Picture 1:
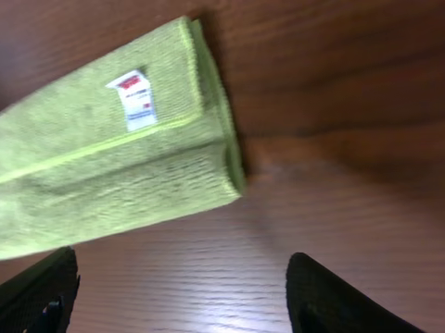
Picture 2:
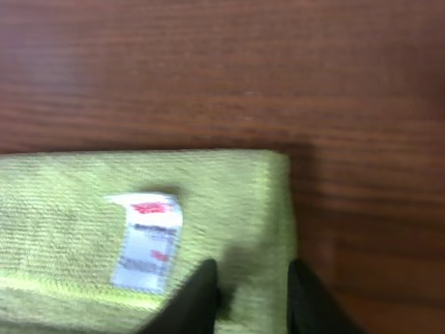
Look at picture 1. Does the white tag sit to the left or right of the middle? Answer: left
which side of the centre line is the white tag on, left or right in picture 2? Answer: left
